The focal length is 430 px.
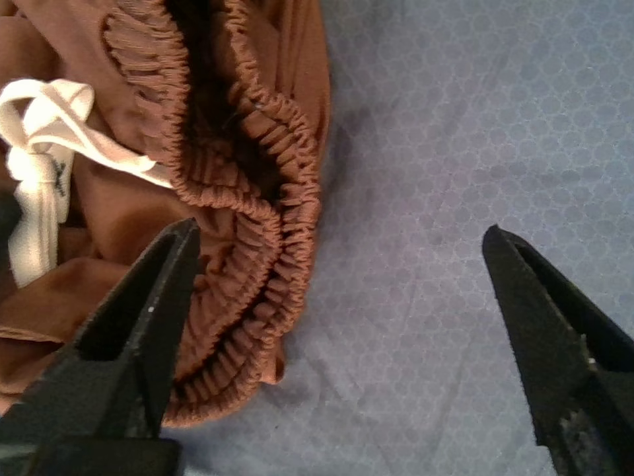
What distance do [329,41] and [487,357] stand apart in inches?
5.44

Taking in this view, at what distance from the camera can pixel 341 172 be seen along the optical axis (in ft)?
0.575

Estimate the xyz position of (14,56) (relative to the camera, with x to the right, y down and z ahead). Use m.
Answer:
(-0.118, -0.071, 0.162)

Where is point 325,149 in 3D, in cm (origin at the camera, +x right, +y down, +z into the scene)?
(0.3, -3.7, 17.5)

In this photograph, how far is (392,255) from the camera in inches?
6.79

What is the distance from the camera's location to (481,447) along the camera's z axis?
16.7 centimetres

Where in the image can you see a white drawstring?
[39, 153]

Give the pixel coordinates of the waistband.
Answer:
[251, 219]

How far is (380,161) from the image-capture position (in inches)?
6.69

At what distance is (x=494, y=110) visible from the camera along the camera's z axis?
0.513ft

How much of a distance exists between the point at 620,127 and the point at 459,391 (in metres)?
0.111

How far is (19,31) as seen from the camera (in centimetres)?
16.1

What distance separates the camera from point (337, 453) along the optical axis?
18.8cm

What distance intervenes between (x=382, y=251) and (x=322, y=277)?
2.8cm

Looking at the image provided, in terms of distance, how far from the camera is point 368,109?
16.9 centimetres

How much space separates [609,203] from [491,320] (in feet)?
0.188
